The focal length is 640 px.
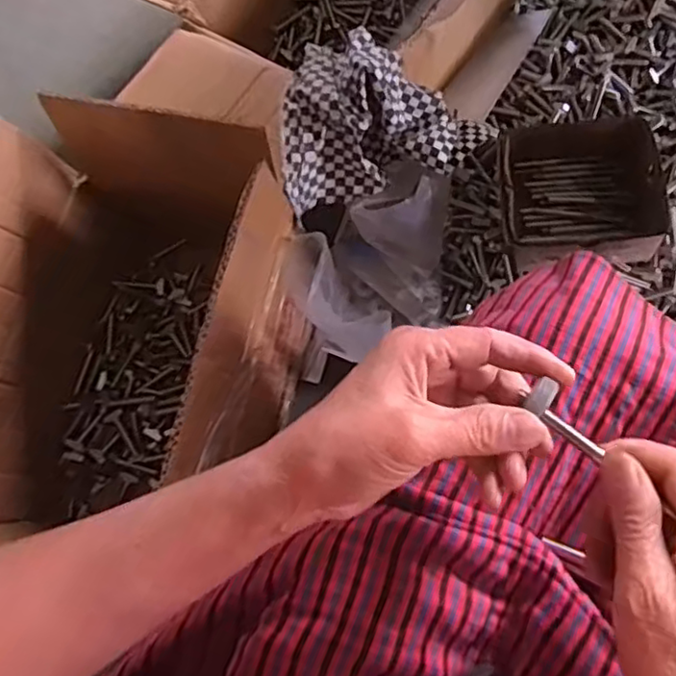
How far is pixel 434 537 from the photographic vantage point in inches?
13.62

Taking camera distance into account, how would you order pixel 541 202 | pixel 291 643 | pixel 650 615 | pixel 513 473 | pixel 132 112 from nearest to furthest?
pixel 650 615 < pixel 513 473 < pixel 291 643 < pixel 132 112 < pixel 541 202

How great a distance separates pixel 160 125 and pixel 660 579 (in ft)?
1.731

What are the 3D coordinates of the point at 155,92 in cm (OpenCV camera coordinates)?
(-18.5, -26.5, 69.8)

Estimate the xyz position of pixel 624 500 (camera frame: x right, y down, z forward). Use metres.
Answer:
(0.124, 0.068, 0.264)

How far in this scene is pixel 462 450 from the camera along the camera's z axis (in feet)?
0.895

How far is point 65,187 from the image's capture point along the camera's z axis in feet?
2.226

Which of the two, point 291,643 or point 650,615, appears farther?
point 291,643

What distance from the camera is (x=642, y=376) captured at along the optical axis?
345 millimetres

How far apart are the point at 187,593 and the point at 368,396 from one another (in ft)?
0.393

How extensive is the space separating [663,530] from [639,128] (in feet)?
1.478

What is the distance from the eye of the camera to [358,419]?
276 millimetres

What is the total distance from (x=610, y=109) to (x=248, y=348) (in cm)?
48.0

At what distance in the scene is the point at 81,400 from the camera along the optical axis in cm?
76.9

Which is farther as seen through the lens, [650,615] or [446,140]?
[446,140]

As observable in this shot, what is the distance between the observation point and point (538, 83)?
2.327 ft

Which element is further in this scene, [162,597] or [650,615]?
[162,597]

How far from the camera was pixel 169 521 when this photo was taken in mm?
301

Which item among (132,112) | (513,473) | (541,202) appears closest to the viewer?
(513,473)

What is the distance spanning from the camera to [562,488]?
1.197 feet

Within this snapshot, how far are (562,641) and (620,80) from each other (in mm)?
604

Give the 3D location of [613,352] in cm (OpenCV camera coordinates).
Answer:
(16.3, 0.8, 35.1)
